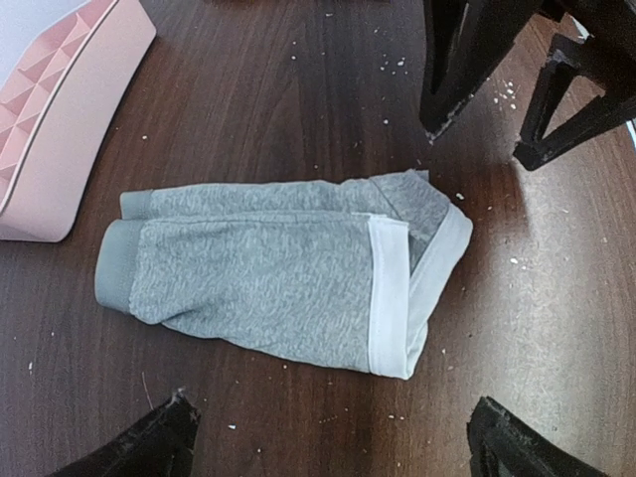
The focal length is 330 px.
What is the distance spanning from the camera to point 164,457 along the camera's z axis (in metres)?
0.074

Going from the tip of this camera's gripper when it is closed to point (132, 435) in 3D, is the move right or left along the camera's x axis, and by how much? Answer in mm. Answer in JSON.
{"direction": "left", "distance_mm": 50}

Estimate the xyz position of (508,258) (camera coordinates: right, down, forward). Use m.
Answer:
(0.104, 0.006, 0.173)

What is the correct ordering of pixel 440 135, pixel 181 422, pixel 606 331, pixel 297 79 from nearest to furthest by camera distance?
1. pixel 181 422
2. pixel 606 331
3. pixel 440 135
4. pixel 297 79

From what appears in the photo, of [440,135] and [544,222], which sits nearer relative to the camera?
[544,222]

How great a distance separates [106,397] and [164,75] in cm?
30.7

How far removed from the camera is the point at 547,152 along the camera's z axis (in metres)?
0.135

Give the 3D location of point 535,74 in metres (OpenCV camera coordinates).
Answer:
(0.165, -0.138, 0.205)

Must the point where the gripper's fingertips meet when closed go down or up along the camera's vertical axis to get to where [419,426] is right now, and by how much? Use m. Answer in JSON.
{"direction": "down", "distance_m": 0.043}

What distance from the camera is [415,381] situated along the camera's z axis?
166 millimetres

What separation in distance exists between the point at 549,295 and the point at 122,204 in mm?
299

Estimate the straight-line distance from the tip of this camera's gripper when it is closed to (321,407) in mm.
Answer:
86

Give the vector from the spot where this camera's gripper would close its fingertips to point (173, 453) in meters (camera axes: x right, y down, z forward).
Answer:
(-0.046, 0.008, -0.014)

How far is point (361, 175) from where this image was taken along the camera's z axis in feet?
0.680

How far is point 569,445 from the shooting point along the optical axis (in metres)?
0.133

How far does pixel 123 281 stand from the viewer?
0.189 meters

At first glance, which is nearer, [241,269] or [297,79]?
[241,269]

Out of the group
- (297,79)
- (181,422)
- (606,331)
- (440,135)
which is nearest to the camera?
(181,422)

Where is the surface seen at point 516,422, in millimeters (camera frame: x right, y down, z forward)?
(50, 46, 71)

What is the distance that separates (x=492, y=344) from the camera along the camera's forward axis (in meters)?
0.162

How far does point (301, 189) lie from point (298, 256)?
43 millimetres

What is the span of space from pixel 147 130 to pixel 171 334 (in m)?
0.189

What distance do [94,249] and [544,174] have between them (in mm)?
347

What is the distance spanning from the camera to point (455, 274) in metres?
0.178

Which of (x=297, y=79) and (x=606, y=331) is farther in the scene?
(x=297, y=79)

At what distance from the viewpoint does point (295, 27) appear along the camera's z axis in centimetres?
26.7

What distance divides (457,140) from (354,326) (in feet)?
0.452
